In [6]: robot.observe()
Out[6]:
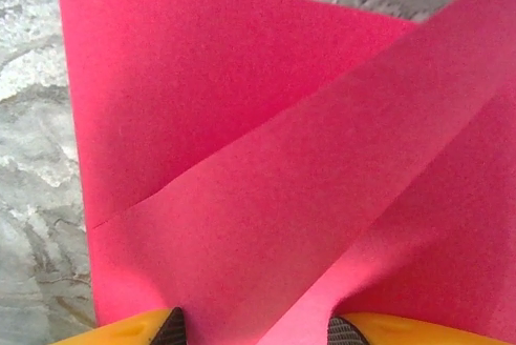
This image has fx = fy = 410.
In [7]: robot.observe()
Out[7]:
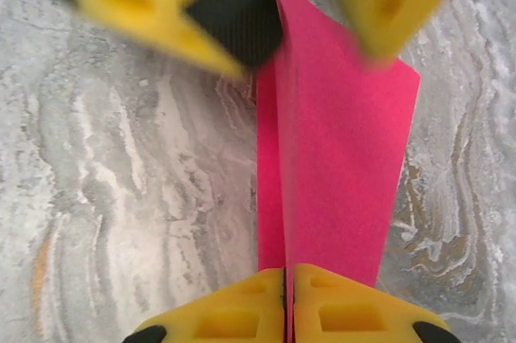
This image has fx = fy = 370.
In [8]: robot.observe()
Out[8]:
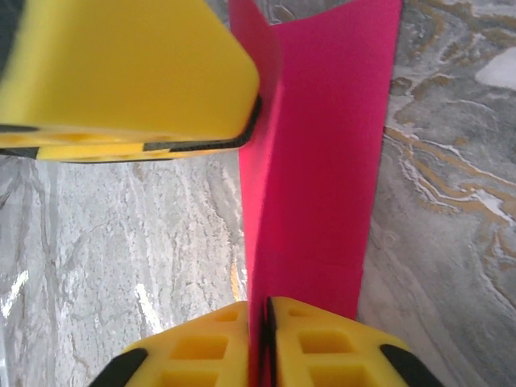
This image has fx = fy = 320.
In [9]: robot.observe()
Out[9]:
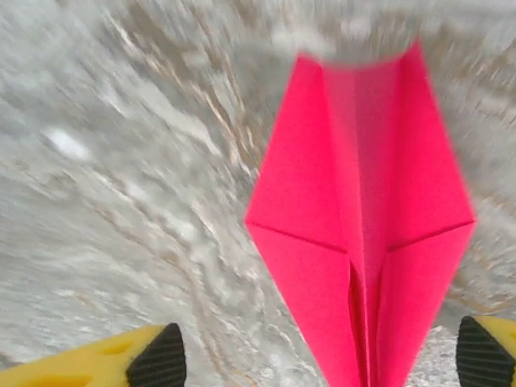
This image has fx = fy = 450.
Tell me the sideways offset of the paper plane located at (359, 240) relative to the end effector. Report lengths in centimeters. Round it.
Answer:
right 2
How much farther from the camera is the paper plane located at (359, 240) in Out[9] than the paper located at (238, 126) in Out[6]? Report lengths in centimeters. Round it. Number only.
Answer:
13
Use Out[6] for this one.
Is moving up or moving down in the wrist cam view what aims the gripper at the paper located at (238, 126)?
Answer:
up
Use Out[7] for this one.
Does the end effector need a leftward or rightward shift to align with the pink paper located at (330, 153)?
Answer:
right
